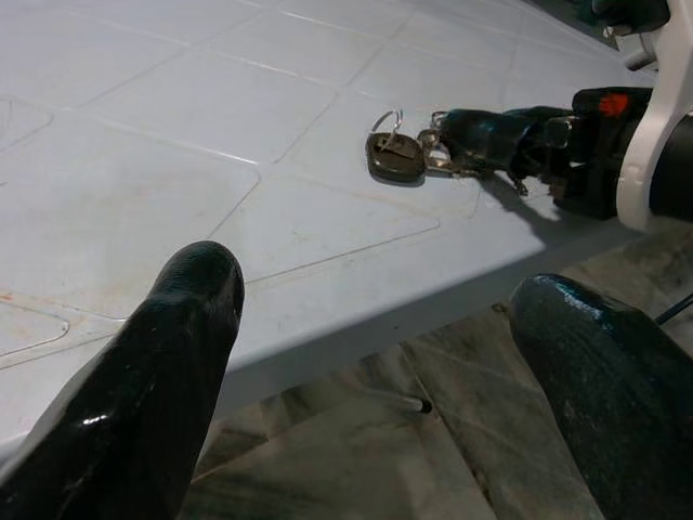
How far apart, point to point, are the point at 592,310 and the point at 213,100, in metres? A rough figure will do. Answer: 0.26 m
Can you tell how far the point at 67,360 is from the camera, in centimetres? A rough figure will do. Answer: 15 cm
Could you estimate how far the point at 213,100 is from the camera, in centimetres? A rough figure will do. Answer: 27 cm
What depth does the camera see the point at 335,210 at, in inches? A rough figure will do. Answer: 9 in
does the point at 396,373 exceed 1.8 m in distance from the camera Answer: nope
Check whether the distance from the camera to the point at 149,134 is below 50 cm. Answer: yep
